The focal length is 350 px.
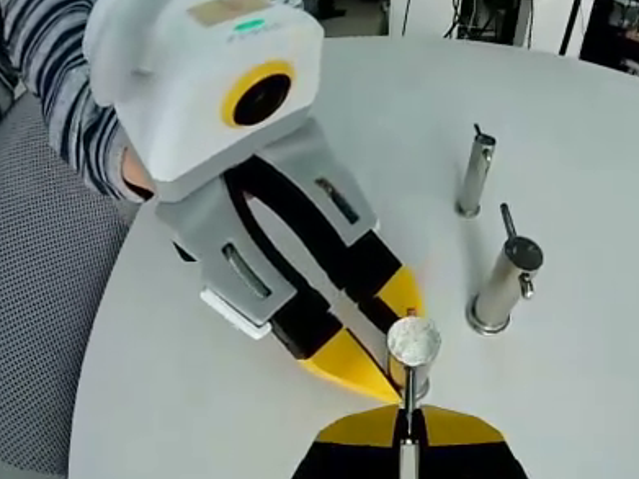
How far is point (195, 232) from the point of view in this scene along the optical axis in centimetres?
13.2

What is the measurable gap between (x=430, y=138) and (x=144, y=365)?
0.29m

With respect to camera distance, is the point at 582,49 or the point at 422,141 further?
the point at 582,49

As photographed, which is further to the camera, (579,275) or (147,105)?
(579,275)

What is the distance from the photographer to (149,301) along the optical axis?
0.23 metres

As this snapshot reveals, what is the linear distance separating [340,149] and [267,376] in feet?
0.65

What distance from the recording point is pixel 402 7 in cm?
161.5

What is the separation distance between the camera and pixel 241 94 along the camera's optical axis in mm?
94

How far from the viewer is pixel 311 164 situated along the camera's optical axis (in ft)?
0.52

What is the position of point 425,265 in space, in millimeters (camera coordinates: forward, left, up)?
(210, -67, -16)

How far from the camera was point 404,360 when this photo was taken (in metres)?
0.11

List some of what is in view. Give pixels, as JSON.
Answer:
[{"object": "cotter pin", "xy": [406, 402]}]

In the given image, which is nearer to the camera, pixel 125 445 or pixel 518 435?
pixel 518 435

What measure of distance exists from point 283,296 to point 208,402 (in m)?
0.10

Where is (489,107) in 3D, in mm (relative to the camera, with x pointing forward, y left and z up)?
(319, -175, 146)

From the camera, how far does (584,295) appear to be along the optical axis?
175 mm

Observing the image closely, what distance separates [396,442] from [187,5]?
0.454 feet

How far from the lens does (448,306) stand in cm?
19.1
